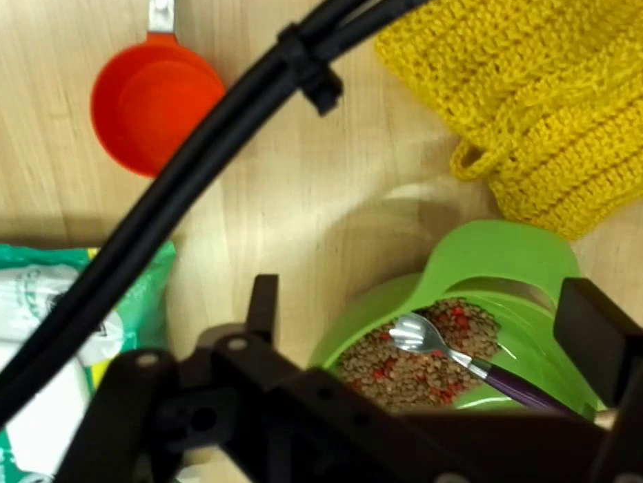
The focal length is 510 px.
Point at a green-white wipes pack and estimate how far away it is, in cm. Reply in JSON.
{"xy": [45, 412], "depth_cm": 33.4}
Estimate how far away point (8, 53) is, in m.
0.294
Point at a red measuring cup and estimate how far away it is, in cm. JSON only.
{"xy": [152, 111], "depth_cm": 30.2}
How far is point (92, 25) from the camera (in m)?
0.290
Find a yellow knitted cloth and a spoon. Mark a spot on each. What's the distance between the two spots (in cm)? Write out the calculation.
Yellow knitted cloth: at (577, 113), depth ~ 30.5 cm
Spoon: at (507, 382), depth ~ 38.0 cm
Offset across the image ~ 18.3 cm
Depth offset = 38.0 - 30.5 = 7.5 cm
Total distance = sqrt(offset across the image**2 + depth offset**2) = sqrt(18.3**2 + 7.5**2) = 19.8 cm
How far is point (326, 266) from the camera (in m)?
0.356
